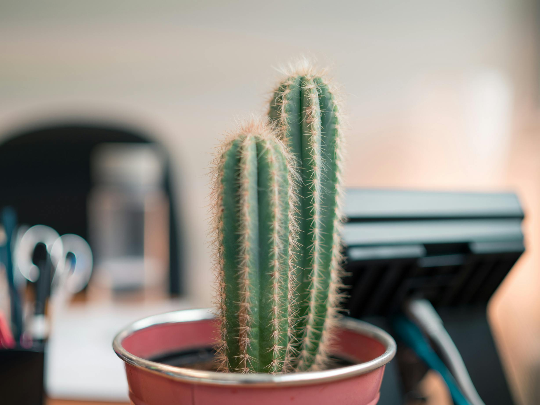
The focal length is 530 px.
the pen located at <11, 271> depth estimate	39 centimeters
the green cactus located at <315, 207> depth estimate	27 centimeters
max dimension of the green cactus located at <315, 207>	16 centimeters
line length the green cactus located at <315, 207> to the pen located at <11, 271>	24 centimeters
